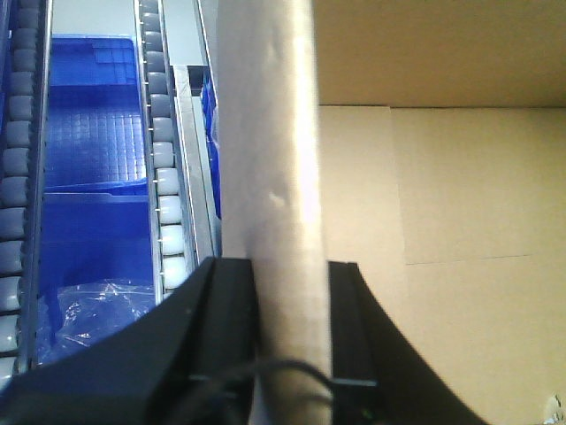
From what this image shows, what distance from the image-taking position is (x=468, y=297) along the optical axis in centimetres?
34.3

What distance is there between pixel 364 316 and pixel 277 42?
64mm

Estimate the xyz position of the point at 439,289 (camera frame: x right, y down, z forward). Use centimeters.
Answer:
(13.0, 7.6, 34.0)

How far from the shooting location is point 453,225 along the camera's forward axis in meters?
0.354

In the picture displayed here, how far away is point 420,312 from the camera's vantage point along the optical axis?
1.091ft

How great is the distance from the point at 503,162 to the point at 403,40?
0.182 m

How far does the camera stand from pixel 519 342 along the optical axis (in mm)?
343

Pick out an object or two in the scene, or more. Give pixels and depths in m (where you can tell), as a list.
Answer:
- clear plastic bag (98, 310)
- blue bin (87, 160)
- box run roller tracks (164, 177): 0.492 m

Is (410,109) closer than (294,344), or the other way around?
(294,344)

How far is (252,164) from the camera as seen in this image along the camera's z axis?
4.44 inches

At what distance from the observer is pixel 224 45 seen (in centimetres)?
15.8

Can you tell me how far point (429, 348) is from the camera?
32.8 cm

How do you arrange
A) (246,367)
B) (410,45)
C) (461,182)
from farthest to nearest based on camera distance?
(461,182), (410,45), (246,367)

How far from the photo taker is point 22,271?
42.5 cm

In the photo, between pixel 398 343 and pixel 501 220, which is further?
pixel 501 220

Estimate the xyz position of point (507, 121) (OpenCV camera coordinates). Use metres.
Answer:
(0.206, -0.061, 0.384)

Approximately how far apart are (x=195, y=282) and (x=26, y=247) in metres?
0.406

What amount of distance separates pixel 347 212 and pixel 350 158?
0.143 ft
